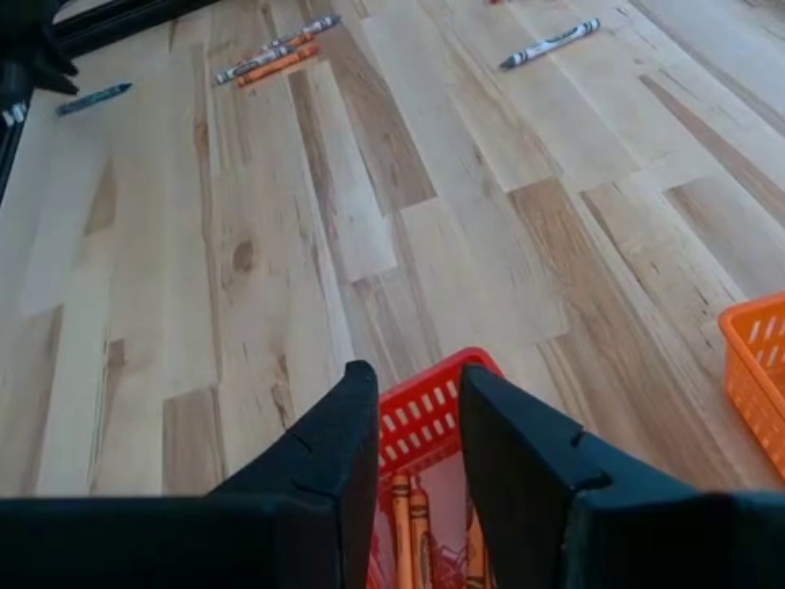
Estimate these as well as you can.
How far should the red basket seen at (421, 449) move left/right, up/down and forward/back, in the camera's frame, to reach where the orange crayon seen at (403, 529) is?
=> Left by 0.4 inches, down by 1.4 inches, back by 0.6 inches.
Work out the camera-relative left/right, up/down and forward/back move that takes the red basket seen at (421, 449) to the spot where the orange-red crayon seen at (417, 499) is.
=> Left by 0.1 inches, down by 0.9 inches, back by 0.3 inches.
